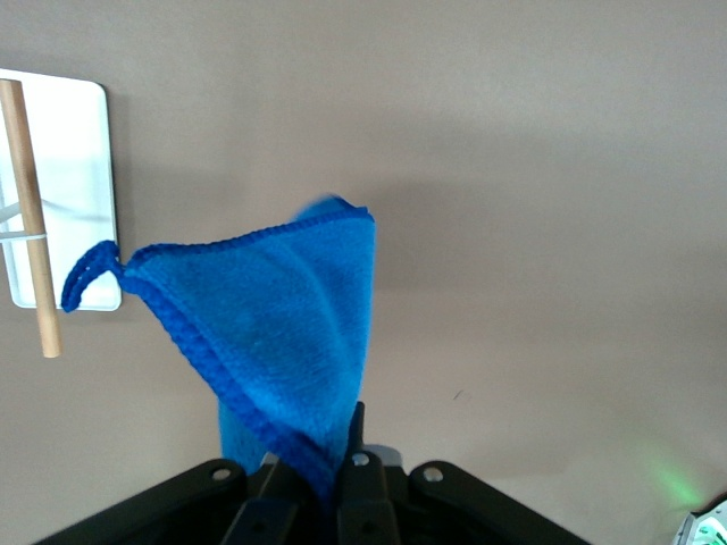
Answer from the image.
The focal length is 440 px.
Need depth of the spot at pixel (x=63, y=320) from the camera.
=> Close to 50.0 cm.
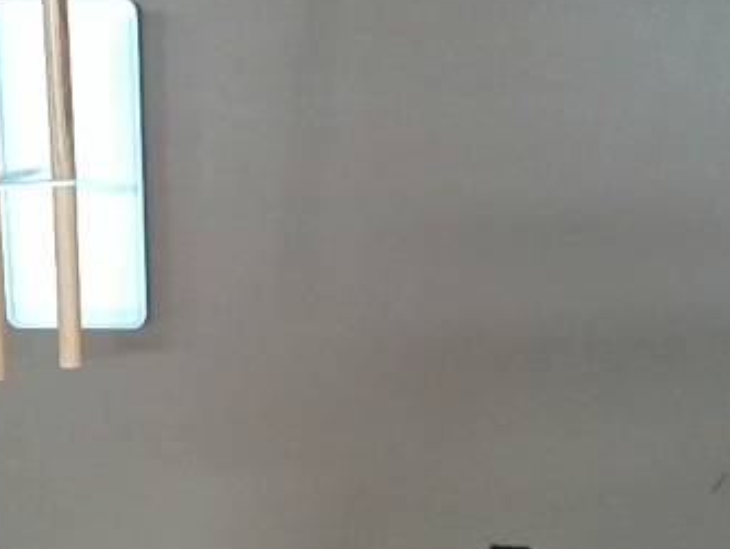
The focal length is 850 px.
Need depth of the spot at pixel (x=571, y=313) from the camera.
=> Close to 65.5 cm.
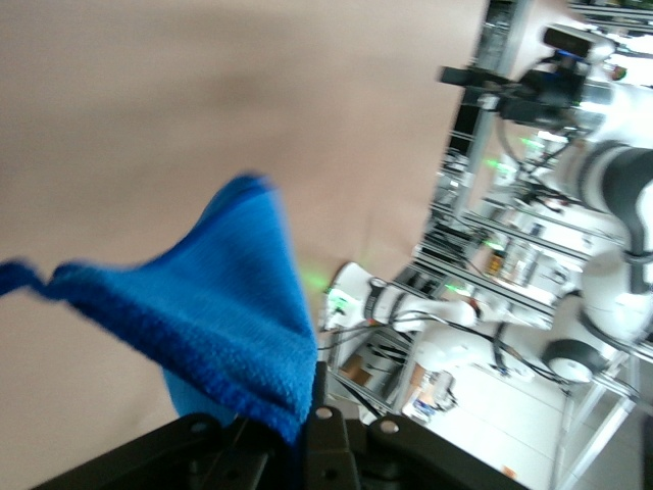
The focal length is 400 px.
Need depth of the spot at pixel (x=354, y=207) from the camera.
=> Close to 110.0 cm.
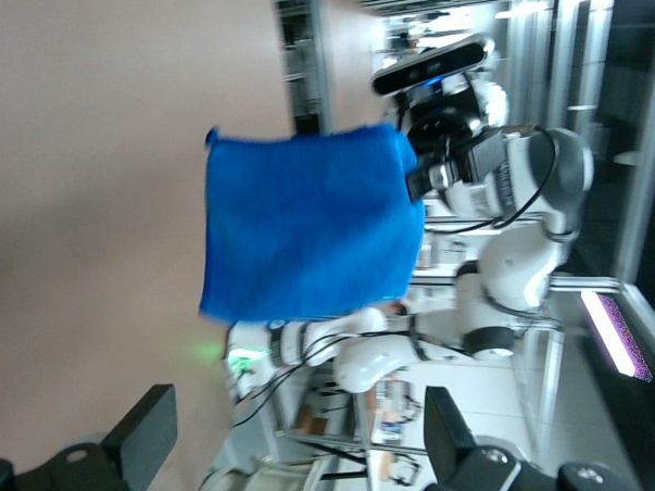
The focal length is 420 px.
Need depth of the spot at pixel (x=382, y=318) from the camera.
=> Close to 109.0 cm.
